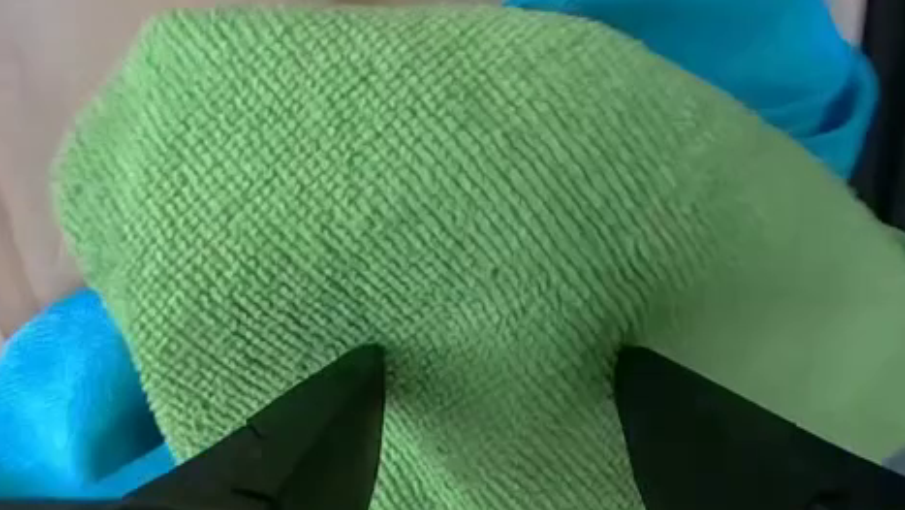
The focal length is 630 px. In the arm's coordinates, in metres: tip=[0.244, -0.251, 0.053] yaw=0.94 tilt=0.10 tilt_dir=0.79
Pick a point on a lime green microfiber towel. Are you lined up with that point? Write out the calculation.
Lime green microfiber towel: at (468, 227)
Spot straight below the gripper: (509, 378)
Gap right in the image ~ -0.007 m
Gap up in the image ~ 0.027 m
Image right, in the arm's axes = (cos(yaw), sin(yaw)) = (cos(0.94), sin(0.94)) = (0.590, 0.808)
Image up, in the arm's axes = (-sin(yaw), cos(yaw)) = (-0.808, 0.590)
Move = gap right * image right + gap up * image up = -0.007 * (0.590, 0.808) + 0.027 * (-0.808, 0.590) = (-0.026, 0.010) m
Target = tip + move = (0.244, -0.251) + (-0.026, 0.010) = (0.218, -0.241) m
Distance to move = sqrt((-0.026)**2 + 0.010**2) = 0.028 m
Lined up (within 0.02 m)? 0.028 >= 0.02, so no
